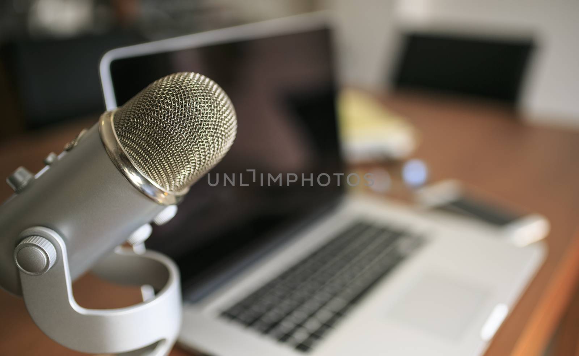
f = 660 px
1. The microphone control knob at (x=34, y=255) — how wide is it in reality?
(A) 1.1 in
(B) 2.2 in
A
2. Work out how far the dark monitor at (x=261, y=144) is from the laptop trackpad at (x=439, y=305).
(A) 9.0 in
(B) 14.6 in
A
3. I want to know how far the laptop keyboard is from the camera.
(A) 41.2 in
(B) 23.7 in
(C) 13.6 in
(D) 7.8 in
B
